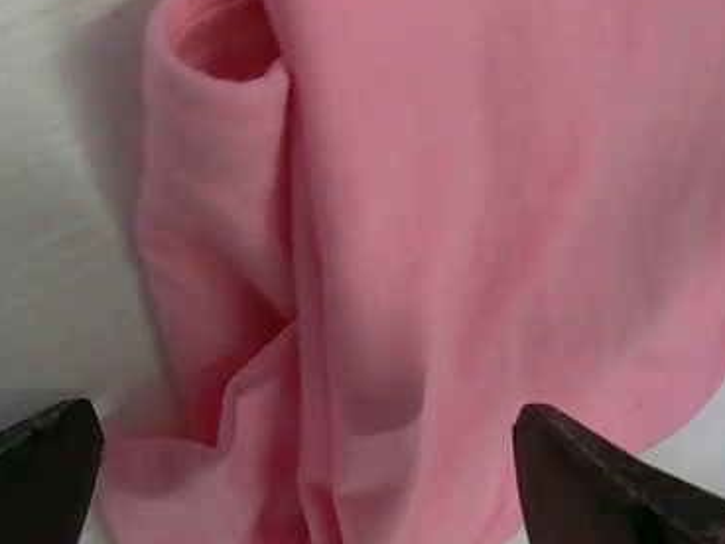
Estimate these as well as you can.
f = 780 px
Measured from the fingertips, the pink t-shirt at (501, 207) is 7 cm away.
